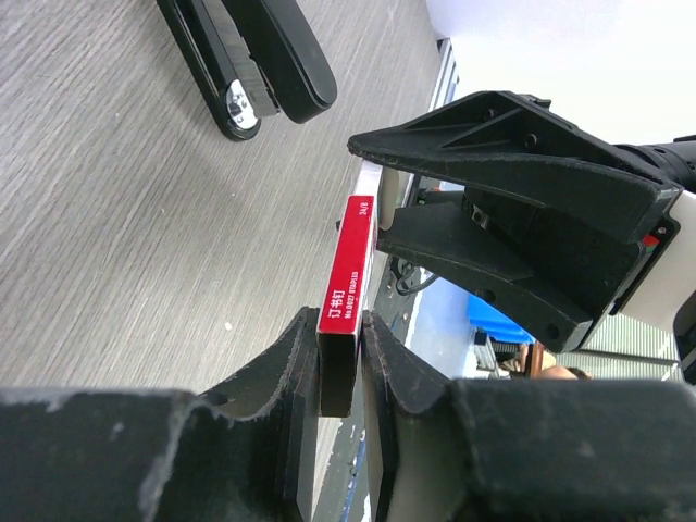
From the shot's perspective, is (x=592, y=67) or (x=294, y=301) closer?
(x=294, y=301)

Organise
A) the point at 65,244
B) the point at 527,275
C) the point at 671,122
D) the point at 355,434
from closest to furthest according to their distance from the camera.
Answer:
the point at 65,244 → the point at 527,275 → the point at 355,434 → the point at 671,122

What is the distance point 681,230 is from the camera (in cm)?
16.1

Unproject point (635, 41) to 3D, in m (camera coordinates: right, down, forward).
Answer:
(0.404, -0.312, 0.595)

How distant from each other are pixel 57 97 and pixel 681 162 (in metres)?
0.286

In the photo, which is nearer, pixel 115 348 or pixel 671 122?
pixel 115 348

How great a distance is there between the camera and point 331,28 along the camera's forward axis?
0.357 metres

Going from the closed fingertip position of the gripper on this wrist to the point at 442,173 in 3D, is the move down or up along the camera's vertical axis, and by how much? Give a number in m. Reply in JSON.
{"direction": "up", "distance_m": 0.056}

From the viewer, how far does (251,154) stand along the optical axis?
0.914ft

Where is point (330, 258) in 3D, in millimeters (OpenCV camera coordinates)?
(-17, -4, 373)

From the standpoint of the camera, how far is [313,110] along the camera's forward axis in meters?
0.227

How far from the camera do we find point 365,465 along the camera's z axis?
0.456m

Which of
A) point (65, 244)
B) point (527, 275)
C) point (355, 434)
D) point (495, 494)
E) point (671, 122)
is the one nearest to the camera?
point (495, 494)

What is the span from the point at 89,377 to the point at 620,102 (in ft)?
2.663

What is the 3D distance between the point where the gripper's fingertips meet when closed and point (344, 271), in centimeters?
2.8

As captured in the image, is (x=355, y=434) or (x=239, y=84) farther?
(x=355, y=434)

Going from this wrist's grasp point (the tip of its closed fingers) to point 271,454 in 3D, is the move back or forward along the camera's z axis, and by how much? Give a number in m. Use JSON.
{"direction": "back", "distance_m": 0.097}

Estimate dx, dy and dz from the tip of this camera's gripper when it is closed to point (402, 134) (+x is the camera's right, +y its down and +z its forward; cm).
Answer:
(2.8, -7.8, 4.7)

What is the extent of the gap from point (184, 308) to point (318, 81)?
0.465 ft

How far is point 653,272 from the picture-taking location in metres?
0.171

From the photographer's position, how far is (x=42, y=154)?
17.0cm

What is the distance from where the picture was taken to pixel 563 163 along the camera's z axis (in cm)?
16.1

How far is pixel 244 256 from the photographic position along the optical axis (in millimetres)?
277

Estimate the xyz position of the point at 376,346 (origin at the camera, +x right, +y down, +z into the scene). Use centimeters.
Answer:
(0.7, 2.0, 10.4)

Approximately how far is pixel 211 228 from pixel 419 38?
43.8cm

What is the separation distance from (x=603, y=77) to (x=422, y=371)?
75.1 centimetres

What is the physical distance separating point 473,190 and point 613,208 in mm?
91
